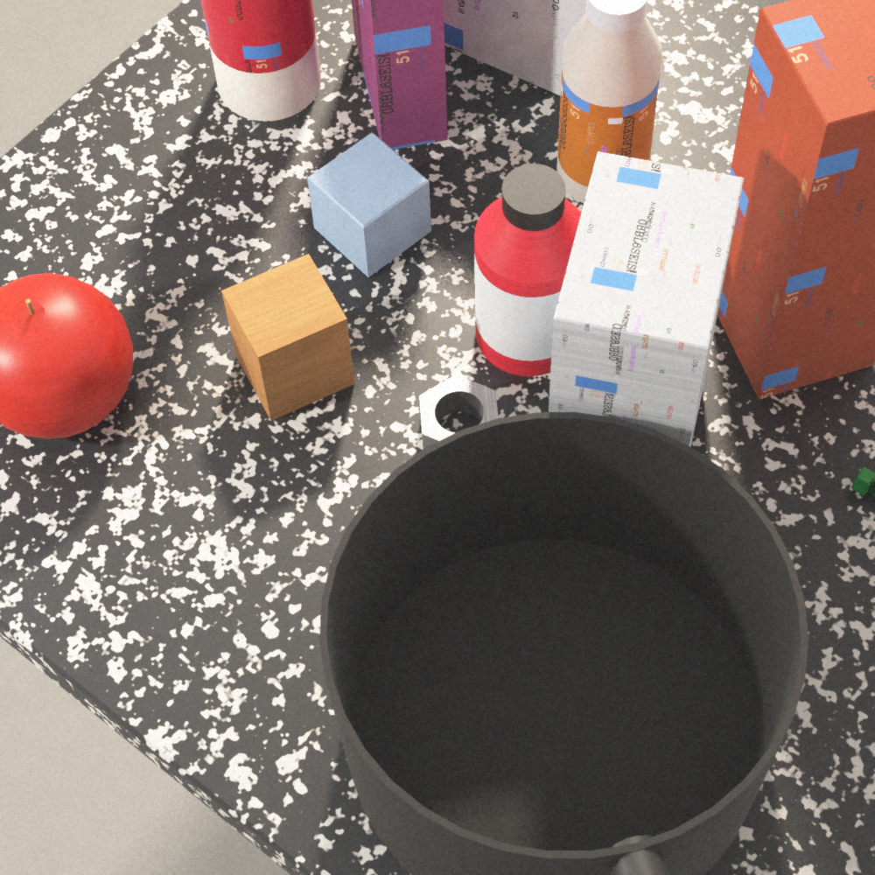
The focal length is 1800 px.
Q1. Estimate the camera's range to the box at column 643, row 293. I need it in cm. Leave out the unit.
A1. 74.7

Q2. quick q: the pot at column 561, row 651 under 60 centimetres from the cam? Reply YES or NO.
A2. NO

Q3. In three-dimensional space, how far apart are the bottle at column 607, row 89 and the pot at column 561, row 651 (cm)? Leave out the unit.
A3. 28.3

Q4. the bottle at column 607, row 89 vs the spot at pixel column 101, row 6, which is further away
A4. spot at pixel column 101, row 6

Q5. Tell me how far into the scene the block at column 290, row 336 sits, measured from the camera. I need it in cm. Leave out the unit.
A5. 87.7

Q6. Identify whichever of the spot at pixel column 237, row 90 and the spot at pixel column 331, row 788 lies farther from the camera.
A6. spot at pixel column 237, row 90

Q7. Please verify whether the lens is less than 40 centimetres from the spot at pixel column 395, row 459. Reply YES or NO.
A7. NO

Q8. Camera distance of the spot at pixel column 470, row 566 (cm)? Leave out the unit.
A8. 87.4

